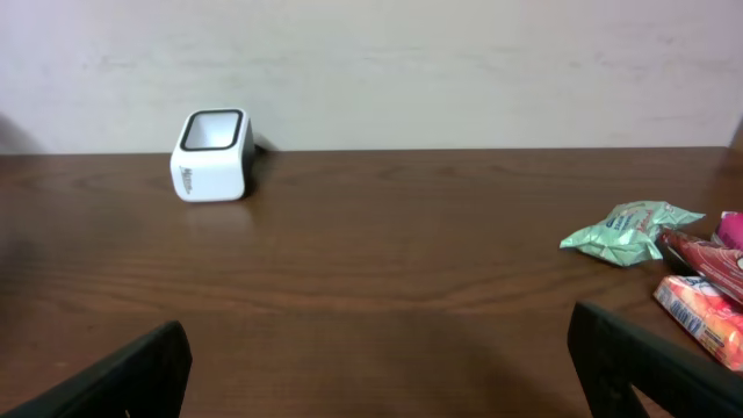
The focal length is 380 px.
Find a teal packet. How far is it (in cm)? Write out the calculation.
Position in the image: (620, 238)
Edge pixels: (567, 248), (703, 217)
Span in pixels = √((703 − 567)² + (248 − 217)²) = 139 px
Real span ≈ 13.2 cm
Depth = focal length × real span / span in pixels = 380 × 13.2 / 139 = 36.1 cm
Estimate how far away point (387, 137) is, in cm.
58.6
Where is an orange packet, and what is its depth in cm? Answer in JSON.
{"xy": [700, 307], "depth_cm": 28.5}
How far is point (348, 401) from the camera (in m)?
0.255
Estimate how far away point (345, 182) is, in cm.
52.7
